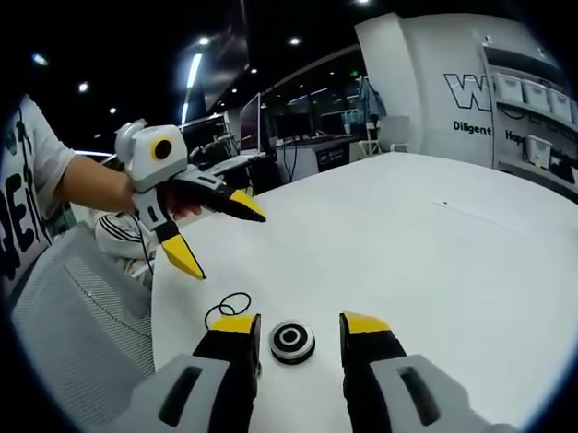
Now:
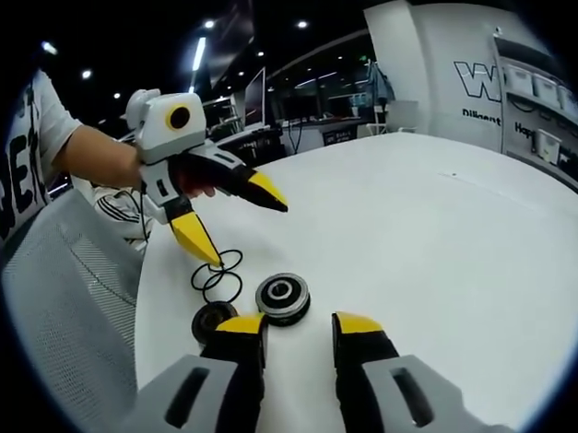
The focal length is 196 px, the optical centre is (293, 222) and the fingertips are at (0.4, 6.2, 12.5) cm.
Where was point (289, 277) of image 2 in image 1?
[297, 325]
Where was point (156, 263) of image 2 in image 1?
[165, 293]
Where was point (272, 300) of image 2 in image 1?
[283, 345]
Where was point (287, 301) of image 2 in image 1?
[296, 346]
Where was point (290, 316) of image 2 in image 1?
[299, 358]
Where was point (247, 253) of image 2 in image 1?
[255, 296]
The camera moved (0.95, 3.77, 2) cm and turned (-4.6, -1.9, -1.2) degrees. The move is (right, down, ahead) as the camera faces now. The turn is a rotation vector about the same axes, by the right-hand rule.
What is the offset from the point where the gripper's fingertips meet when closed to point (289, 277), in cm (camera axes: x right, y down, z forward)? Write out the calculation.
Match in image 1: (297, 325)
Lens distortion: too large to triangulate
Depth by eye ≈ 15.3 cm
Right of the camera = (x - centre x) · depth / focal length = (289 - 293) · 15.3 / 196 = -0.3 cm
Down from the camera = (y - centre y) · depth / focal length = (277 - 222) · 15.3 / 196 = 4.3 cm
From the fingertips = (right, down, depth) - fingertips = (-0.3, 4.3, 15.3) - (0.4, 6.2, 12.5) = (-0.7, -1.9, 2.8) cm
Between the fingers? no
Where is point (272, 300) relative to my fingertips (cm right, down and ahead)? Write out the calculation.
Match in image 1: (283, 345)
Lens distortion: too large to triangulate
Depth by eye ≈ 13.6 cm
Right of the camera ≈ -1.6 cm
Down from the camera ≈ 5.8 cm
From the fingertips = (right, down, depth) - fingertips = (-1.6, 5.8, 13.6) - (0.4, 6.2, 12.5) = (-2.0, -0.4, 1.1) cm
Between the fingers? maybe
